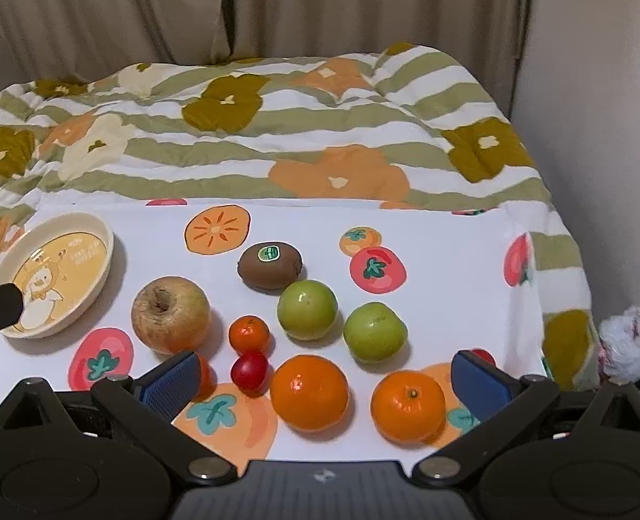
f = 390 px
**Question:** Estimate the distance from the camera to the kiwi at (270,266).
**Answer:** 378 mm

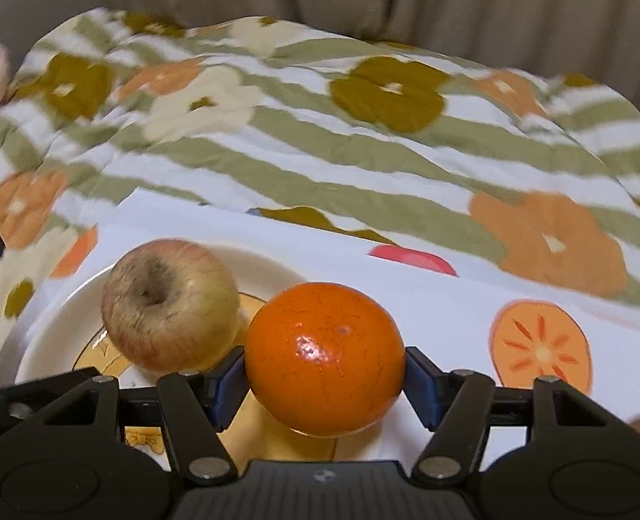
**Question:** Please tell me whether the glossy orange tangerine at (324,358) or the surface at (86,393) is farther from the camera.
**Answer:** The glossy orange tangerine at (324,358)

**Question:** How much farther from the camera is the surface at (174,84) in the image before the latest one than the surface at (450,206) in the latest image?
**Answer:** 574 mm

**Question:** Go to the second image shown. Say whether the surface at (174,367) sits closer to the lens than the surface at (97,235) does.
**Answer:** Yes

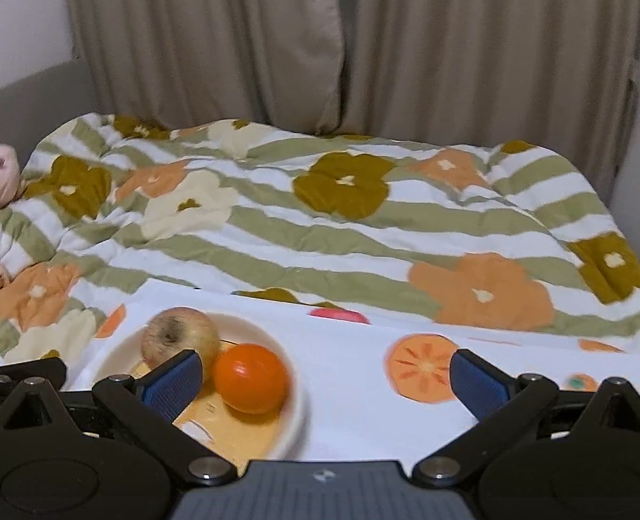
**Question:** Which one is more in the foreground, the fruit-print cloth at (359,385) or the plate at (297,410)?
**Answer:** The plate

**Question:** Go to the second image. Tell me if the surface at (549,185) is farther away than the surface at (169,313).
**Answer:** Yes

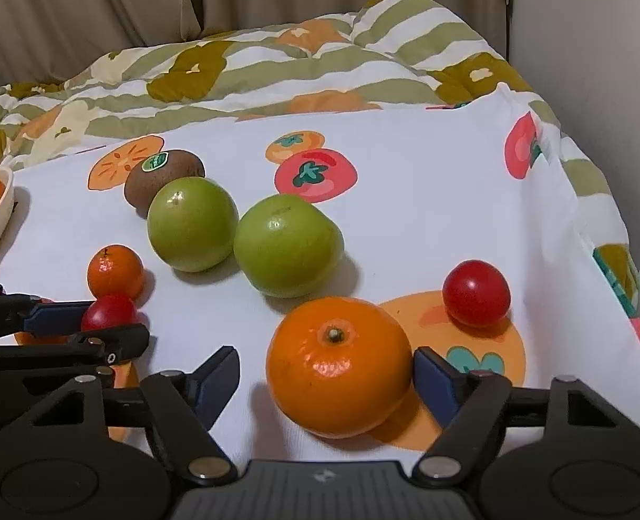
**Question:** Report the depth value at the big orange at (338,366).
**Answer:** 133 mm

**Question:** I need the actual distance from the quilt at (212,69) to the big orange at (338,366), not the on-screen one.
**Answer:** 905 mm

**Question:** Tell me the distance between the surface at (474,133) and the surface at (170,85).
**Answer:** 856 mm

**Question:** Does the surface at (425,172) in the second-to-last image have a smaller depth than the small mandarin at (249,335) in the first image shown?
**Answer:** No

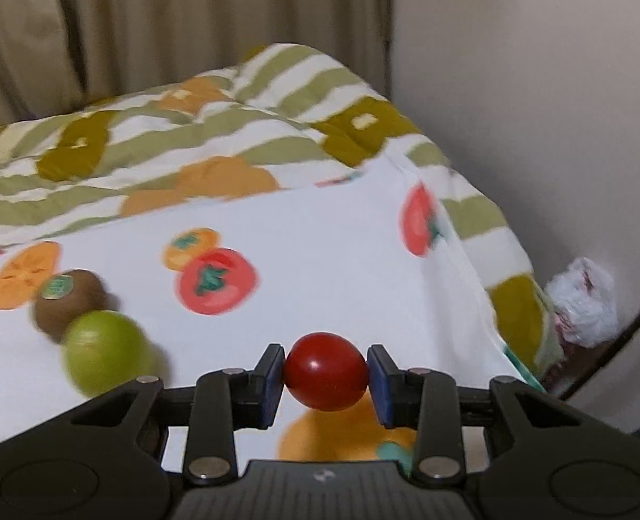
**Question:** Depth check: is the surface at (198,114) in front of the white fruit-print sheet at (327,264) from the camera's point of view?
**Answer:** No

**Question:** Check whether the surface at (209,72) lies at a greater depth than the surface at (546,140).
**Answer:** Yes

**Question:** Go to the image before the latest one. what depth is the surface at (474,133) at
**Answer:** 289 mm

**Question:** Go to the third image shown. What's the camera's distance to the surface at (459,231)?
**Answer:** 810 mm

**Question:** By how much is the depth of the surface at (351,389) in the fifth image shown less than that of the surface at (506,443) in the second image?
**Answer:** 49 mm

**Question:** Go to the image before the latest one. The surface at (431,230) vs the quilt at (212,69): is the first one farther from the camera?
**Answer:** No

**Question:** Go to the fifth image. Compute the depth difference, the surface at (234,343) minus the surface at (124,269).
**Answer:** -50 mm

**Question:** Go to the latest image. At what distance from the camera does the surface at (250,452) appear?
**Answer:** 184 mm

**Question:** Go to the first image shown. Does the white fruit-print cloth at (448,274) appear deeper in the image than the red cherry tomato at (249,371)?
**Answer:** Yes

